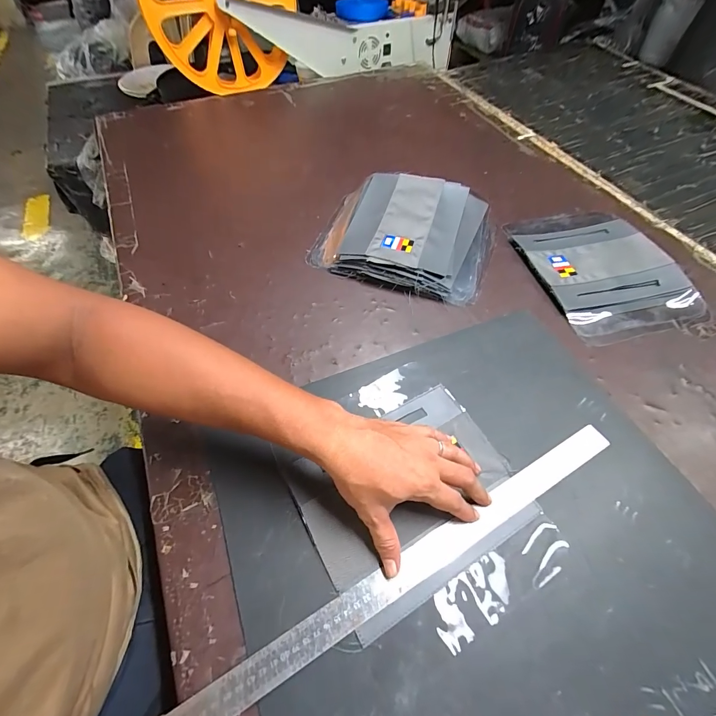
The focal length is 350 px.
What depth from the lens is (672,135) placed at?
0.867 metres

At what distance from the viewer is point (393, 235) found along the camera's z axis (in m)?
0.571

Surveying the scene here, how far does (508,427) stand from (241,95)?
107.9 centimetres

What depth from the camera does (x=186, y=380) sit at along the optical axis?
0.297 metres

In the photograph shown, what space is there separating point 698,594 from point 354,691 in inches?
12.79

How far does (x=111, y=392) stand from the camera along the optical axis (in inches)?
12.05

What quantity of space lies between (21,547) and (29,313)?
16.5 cm

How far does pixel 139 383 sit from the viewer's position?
0.295 metres

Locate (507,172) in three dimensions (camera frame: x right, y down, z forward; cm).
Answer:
(31.6, -39.3, 74.7)

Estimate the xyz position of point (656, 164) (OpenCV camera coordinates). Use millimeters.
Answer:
(670, -435, 791)

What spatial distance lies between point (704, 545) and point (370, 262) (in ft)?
1.655

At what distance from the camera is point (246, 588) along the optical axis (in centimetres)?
32.4

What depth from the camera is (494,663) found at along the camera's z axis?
294 mm

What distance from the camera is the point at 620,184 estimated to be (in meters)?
0.763

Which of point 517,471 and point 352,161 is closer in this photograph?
point 517,471

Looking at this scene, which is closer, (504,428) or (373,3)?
(504,428)

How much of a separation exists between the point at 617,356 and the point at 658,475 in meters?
0.165

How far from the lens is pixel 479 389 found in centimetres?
44.8

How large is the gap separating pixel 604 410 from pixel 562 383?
5.5 cm

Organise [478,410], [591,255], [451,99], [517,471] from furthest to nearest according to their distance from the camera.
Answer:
1. [451,99]
2. [591,255]
3. [478,410]
4. [517,471]

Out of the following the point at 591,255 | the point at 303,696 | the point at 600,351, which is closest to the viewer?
the point at 303,696

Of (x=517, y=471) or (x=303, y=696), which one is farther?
(x=517, y=471)

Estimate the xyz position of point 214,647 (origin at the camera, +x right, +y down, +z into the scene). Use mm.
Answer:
(-123, 249, 303)
